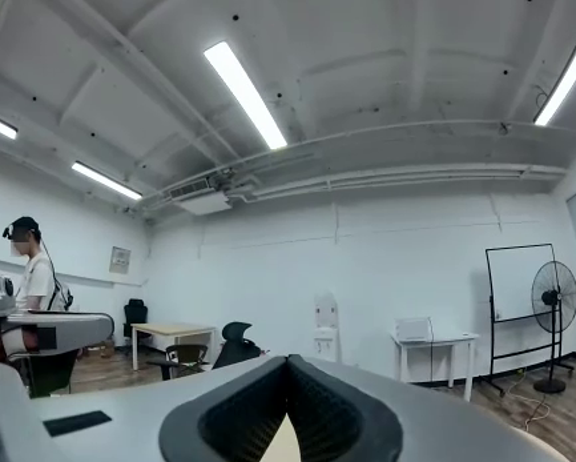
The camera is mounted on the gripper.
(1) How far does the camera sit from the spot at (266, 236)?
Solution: The depth is 3.200 m.
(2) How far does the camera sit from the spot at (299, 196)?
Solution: The depth is 3.236 m.
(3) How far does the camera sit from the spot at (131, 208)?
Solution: The depth is 3.606 m.
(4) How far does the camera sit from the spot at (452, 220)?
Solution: The depth is 2.320 m.
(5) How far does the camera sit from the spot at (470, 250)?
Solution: The depth is 2.119 m.
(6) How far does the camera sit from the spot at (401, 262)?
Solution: The depth is 2.393 m.
